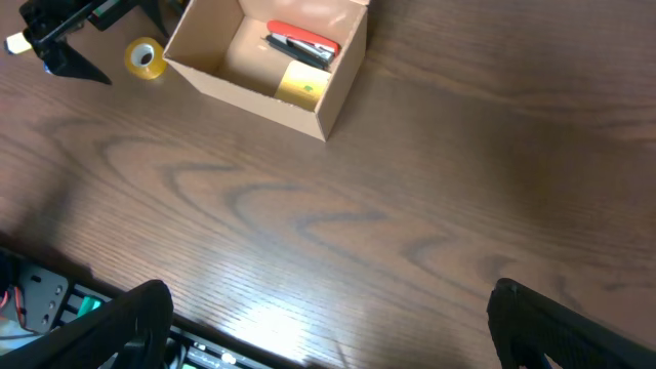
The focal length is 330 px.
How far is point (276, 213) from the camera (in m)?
0.426
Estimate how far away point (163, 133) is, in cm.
45.9
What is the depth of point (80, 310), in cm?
41.1
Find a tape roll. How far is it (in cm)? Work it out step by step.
Position in the image: (145, 52)
Edge pixels: (130, 44), (160, 74)
Size in the image = √((160 - 130)² + (74 - 44)²) = 42 px
Actual size ≈ 5.8 cm
Distance = focal length × actual size / size in the image = 330 × 5.8 / 42 = 45.6 cm
